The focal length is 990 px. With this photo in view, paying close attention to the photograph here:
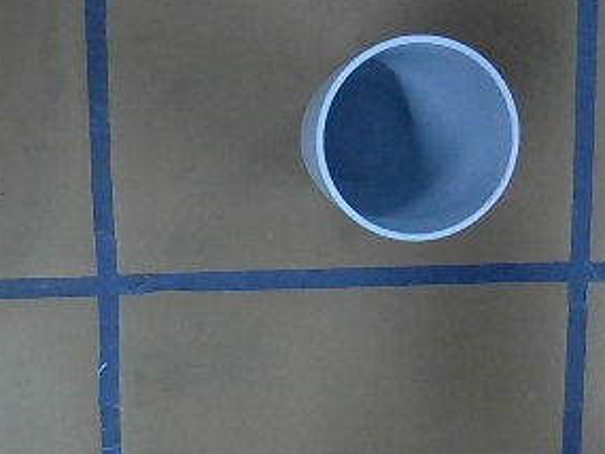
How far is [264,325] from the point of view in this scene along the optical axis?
49.7 cm

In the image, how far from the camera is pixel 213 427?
498mm

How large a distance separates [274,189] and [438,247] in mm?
87

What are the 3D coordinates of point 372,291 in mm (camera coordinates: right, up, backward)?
(35, -33, -504)

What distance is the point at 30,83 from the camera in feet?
1.527

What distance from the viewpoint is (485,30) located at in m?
0.499

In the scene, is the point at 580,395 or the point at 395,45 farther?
the point at 580,395

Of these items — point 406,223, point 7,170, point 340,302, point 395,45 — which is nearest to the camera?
point 395,45

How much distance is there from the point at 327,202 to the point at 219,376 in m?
0.103

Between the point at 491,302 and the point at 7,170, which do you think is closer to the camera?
the point at 7,170

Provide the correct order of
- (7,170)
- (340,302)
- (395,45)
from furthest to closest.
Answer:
(340,302), (7,170), (395,45)

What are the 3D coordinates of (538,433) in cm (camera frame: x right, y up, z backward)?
(12.0, -10.7, -52.7)

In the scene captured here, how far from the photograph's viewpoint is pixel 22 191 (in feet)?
1.542

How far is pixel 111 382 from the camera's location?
0.487 meters

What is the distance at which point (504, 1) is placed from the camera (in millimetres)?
499

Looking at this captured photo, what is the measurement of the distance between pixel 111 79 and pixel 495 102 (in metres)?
0.180

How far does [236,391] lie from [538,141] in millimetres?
194

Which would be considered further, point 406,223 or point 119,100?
point 119,100

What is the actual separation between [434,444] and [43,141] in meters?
0.251

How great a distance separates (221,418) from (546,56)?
23.9 cm

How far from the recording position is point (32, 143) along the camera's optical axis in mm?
468

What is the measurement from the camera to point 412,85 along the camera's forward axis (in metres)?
0.472

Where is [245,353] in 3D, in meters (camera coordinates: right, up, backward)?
(-0.029, -0.064, -0.497)
